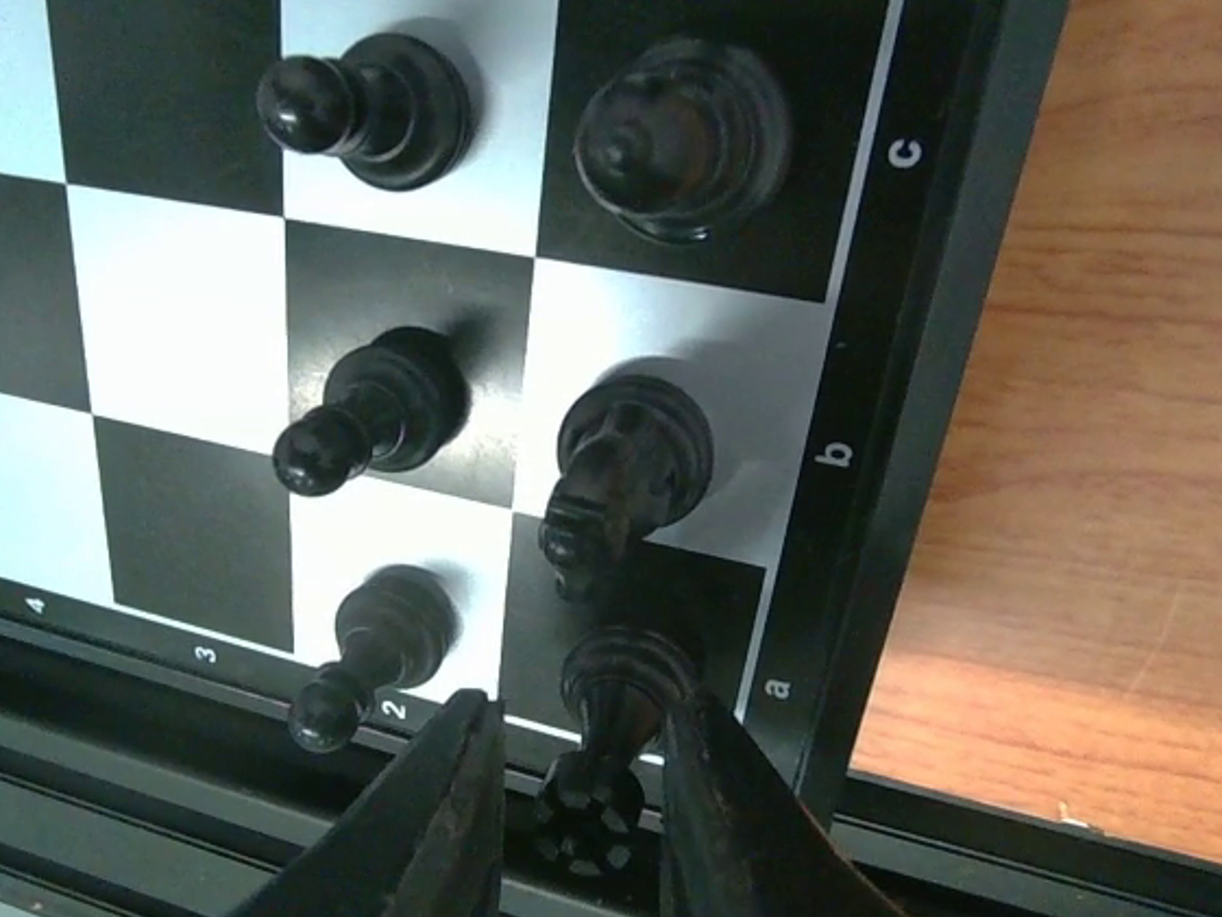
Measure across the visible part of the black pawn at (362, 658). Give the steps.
Physical span ~ 2.6 cm
Endpoints: (287, 720), (442, 593)
Apparent span = sqrt((442 - 287)**2 + (720 - 593)**2) = 200 px
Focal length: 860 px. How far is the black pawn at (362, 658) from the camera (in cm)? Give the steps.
Depth = focal length * physical span / apparent span = 860 * 2.6 / 200 = 11.2 cm
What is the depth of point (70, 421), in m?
0.121
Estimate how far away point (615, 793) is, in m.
0.094
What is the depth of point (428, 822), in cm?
6.4
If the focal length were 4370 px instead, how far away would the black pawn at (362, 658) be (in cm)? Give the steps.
Depth = focal length * physical span / apparent span = 4370 * 2.6 / 200 = 56.8 cm
